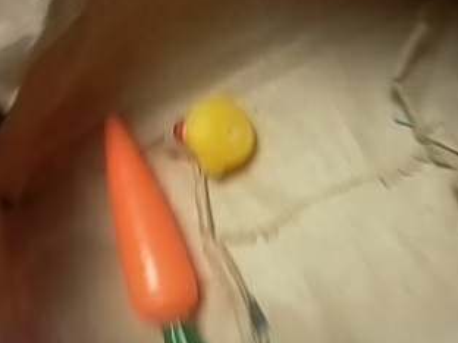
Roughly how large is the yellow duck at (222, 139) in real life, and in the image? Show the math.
Real span ≈ 3.3 cm
Opposite edges: (194, 106), (242, 163)
Apparent span = √((242 − 194)² + (163 − 106)²) = 75 px
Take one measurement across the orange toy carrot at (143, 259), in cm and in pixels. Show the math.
Real span ≈ 2.8 cm
Opposite edges: (120, 266), (185, 248)
Apparent span = √((185 − 120)² + (266 − 248)²) = 67 px
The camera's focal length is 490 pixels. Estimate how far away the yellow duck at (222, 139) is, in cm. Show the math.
Distance = focal length × real span ÷ apparent span = 490 × 3.3 ÷ 75 = 21.6 cm
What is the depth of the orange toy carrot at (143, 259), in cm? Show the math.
Distance = focal length × real span ÷ apparent span = 490 × 2.8 ÷ 67 = 20.5 cm
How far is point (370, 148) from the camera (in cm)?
22.0
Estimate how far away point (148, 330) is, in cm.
22.1
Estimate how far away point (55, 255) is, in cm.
23.2
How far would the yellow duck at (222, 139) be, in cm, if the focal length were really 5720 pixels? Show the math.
Distance = focal length × real span ÷ apparent span = 5720 × 3.3 ÷ 75 = 251.7 cm
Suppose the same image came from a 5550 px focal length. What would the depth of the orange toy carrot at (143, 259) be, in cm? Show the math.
Distance = focal length × real span ÷ apparent span = 5550 × 2.8 ÷ 67 = 231.9 cm
